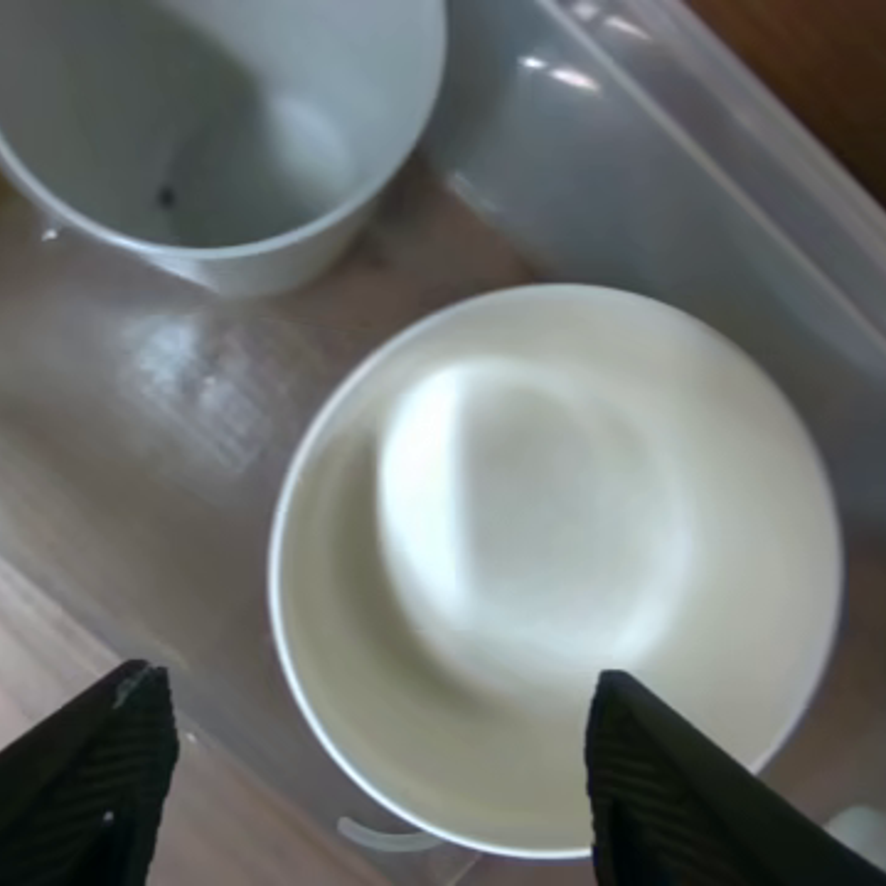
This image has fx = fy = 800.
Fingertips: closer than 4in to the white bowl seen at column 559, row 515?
No
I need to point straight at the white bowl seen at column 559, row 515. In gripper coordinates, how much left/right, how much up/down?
1.9in to the right, 1.3in down
